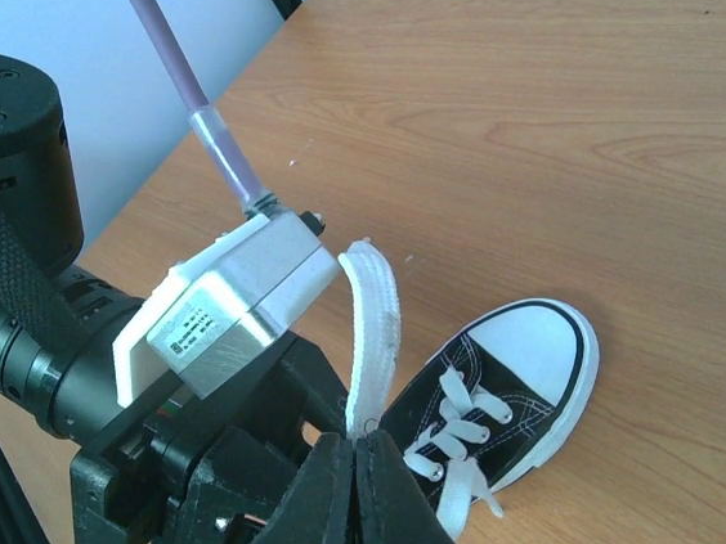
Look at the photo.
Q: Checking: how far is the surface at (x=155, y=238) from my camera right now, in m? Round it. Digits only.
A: 0.58
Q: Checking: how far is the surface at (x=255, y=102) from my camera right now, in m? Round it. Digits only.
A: 0.65
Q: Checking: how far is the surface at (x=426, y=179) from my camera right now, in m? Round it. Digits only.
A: 0.45
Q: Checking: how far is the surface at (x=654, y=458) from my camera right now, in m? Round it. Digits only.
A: 0.27
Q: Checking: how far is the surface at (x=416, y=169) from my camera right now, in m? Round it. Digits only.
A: 0.47
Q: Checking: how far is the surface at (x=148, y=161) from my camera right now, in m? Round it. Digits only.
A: 0.72
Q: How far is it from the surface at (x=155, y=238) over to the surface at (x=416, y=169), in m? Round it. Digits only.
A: 0.32
